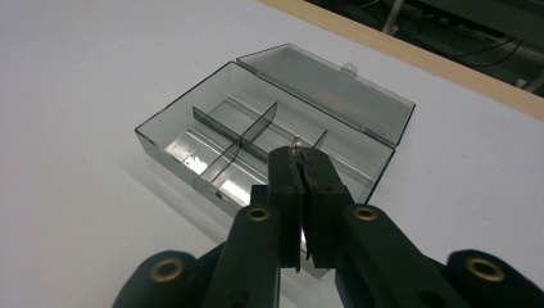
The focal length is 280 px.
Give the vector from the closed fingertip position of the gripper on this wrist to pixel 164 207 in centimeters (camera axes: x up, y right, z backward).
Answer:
(-3.9, -9.9, -12.3)

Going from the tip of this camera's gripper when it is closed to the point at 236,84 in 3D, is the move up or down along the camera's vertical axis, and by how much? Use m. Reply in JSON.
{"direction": "up", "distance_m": 0.083}

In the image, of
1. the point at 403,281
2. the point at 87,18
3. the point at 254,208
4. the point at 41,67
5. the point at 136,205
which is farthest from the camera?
the point at 87,18

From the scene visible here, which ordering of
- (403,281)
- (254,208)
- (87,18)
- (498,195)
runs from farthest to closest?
1. (87,18)
2. (498,195)
3. (254,208)
4. (403,281)

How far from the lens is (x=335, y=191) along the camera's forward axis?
7.7 cm

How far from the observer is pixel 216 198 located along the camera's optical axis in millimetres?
218

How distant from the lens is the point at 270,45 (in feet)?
1.265

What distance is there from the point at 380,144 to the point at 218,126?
149mm

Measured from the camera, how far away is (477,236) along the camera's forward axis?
0.246 metres

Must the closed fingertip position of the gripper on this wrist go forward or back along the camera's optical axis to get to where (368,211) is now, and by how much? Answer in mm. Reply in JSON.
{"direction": "back", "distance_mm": 40}

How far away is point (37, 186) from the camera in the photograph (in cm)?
23.5

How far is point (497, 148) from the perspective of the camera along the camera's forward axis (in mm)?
311

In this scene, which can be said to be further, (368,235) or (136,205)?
(136,205)

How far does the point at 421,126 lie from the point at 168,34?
0.345 m

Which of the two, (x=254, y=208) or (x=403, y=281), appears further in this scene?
(x=254, y=208)

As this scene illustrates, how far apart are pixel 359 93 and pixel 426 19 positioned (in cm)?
197.0

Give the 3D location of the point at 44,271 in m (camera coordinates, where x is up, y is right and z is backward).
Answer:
(-0.085, -0.163, -0.199)

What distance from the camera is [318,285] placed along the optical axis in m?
0.211

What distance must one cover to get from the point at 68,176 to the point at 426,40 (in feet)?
6.546

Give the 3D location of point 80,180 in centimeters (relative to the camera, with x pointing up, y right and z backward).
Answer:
(-2.3, -16.7, -24.2)

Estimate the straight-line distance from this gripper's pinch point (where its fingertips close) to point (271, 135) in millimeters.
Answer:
179

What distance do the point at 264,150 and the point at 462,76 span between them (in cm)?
34.3

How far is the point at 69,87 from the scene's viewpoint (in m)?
0.304

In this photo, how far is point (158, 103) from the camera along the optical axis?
0.994ft

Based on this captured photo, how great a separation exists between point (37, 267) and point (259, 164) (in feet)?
0.607

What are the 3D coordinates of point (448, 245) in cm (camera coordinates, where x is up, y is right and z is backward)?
(-7.9, 15.2, -23.9)
